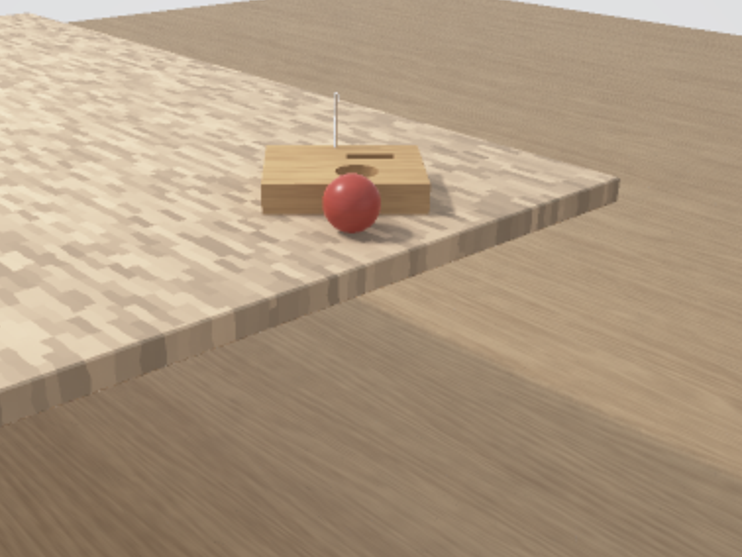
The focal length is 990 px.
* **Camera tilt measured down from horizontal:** 24°
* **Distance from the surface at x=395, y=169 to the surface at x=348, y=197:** 5.1 inches
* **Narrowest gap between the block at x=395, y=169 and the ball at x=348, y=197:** 0.7 inches
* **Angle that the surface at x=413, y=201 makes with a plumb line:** 0°
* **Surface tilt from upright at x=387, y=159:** 88°
